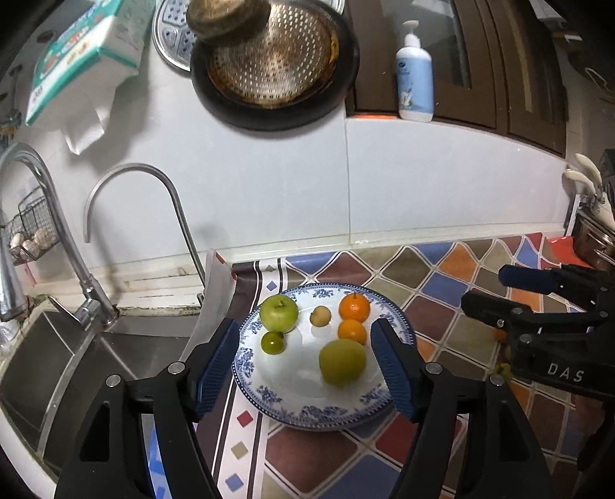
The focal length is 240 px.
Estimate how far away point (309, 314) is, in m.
0.318
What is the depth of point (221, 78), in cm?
21.3
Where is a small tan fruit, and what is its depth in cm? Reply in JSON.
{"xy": [320, 315], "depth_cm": 29.0}
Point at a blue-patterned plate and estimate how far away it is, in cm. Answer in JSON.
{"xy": [308, 416], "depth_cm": 18.7}
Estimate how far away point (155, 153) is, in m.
0.291
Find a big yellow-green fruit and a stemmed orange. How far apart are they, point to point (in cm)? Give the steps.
Big yellow-green fruit: at (341, 361), depth ≈ 20.7 cm
Stemmed orange: at (354, 308), depth ≈ 28.4 cm
Gap in the image plane ≈ 4.5 cm
Depth gap = 28.4 - 20.7 = 7.7 cm
Distance = sqrt(gap in the image plane^2 + depth gap^2) = sqrt(4.5^2 + 7.7^2) = 8.9 cm
